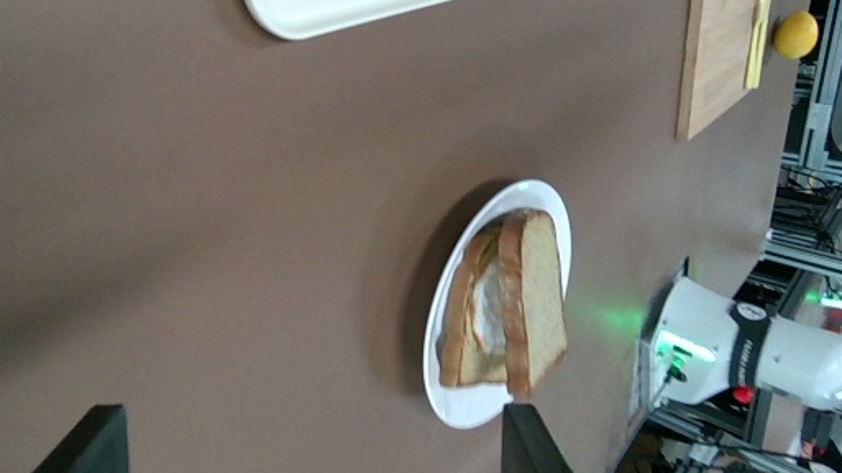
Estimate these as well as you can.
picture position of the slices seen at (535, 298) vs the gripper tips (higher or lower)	Higher.
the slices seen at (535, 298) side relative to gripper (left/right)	Right.
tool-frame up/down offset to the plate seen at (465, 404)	0.171m down.
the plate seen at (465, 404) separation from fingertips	0.430m.
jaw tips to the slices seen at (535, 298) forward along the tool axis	0.352m.
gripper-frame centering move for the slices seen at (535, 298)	0.156m to the right; 0.067m down.
